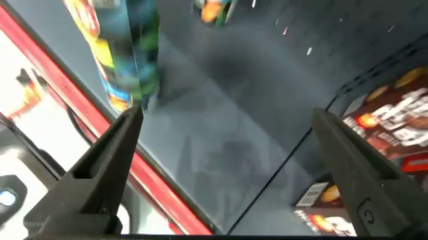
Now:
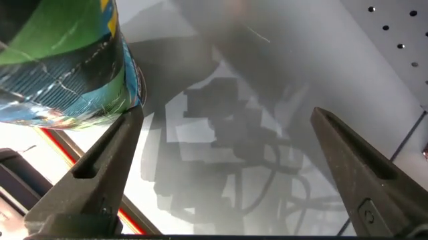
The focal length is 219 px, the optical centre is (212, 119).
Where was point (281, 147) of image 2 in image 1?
[243, 118]
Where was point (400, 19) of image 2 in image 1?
[307, 36]
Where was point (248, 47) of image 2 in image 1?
[217, 59]
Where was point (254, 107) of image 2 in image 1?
[223, 93]
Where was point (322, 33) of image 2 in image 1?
[268, 50]
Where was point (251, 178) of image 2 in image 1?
[222, 136]
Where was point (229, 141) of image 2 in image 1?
[206, 114]
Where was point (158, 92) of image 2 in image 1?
[161, 85]
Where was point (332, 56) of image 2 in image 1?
[276, 63]
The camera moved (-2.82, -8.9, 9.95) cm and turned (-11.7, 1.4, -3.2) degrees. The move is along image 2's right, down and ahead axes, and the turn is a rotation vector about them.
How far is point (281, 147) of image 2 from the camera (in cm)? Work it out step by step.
Same point in image 1: (243, 118)
Lens distortion: small
Without the rotation = (243, 118) rotated by (11.7, -1.4, 3.2) degrees = (239, 74)
Shift in y = 74 − 147 = -73 px
Pixels from centre = 74 − 119 = -45 px
Depth = (focal length × move down − pixels from centre × move ahead) ÷ shift = (219 × (-8.9) − (-45) × 9.95) ÷ (-73) = (-1949.1 − (-447.75)) ÷ (-73) = -1501.35 ÷ (-73) = 20.6 cm
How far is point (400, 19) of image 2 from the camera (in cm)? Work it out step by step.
Same point in image 1: (307, 36)
Lens distortion: small
Without the rotation = (307, 36) rotated by (11.7, -1.4, 3.2) degrees = (316, -13)
Shift in x = 316 − 400 = -84 px
Pixels from centre = 316 − 212 = 104 px
Depth = (focal length × move right − pixels from centre × move ahead) ÷ shift = (219 × (-2.82) − 104 × 9.95) ÷ (-84) = (-617.58 − 1034.8) ÷ (-84) = -1652.38 ÷ (-84) = 19.7 cm
